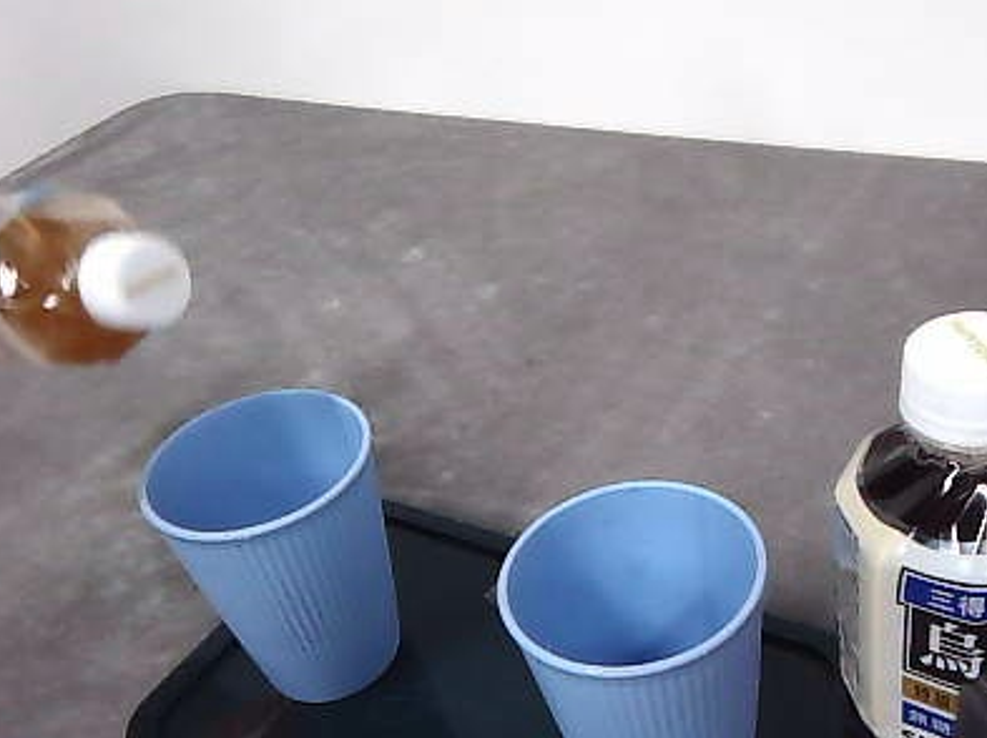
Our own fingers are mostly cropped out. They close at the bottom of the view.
Prompt: Give the end-effector-frame move to the held bottle located at (13, 279), all three parts. Measure in m. Use a full sentence.
Response: The hand-frame displacement from the fingertips to the held bottle located at (13, 279) is 0.148 meters to the left, 0.012 meters up and 0.168 meters forward.

